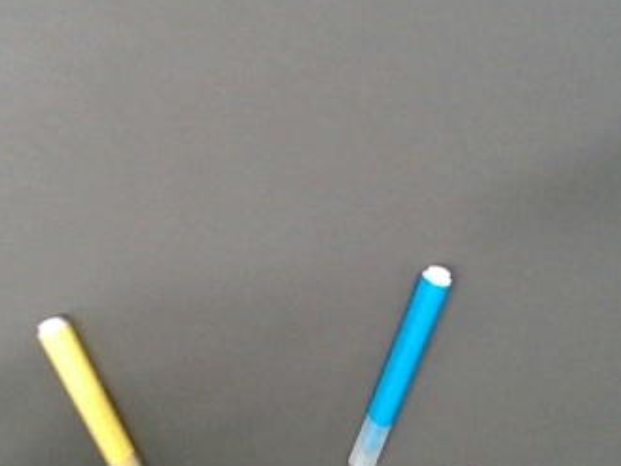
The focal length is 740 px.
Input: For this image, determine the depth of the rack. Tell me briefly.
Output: I don't see the rack anywhere in the frame.
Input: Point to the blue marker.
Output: (402, 372)
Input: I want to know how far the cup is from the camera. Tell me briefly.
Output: I don't see the cup anywhere in the frame.
